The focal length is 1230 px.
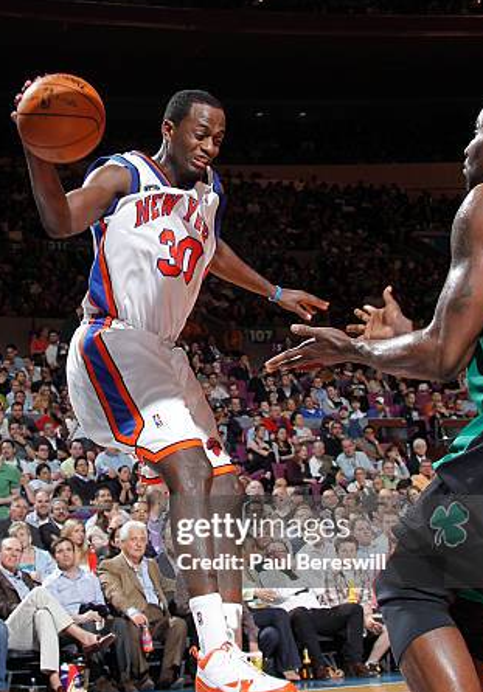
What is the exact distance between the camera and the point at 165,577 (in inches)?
407

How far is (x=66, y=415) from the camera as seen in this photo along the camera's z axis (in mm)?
14638

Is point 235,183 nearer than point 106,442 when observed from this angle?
No

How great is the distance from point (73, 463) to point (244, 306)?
398 inches

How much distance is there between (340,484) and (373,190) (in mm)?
13695

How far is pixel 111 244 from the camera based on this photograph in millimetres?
5142

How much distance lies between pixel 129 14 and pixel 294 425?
10477mm

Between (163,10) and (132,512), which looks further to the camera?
(163,10)

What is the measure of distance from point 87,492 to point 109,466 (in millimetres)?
686

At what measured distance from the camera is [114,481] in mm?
12619

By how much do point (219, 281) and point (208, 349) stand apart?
4.24 metres

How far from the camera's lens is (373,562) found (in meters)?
10.9

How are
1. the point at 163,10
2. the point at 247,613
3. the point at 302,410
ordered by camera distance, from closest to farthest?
the point at 247,613 < the point at 302,410 < the point at 163,10

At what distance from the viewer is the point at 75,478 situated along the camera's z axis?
12.5 meters

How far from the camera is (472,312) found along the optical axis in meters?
3.05

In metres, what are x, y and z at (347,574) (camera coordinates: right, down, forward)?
(0.93, 2.03, 10.88)

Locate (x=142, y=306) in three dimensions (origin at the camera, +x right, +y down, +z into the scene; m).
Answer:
(-0.41, -0.17, 5.15)

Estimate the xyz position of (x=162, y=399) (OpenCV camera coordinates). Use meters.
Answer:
(-0.32, 0.22, 5.01)

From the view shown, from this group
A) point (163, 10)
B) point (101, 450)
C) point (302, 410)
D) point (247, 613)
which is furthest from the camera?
point (163, 10)

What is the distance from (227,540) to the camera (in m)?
4.81

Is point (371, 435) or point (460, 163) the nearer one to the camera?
point (371, 435)

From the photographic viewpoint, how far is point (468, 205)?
309 centimetres

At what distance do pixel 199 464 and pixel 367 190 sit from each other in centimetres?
2218
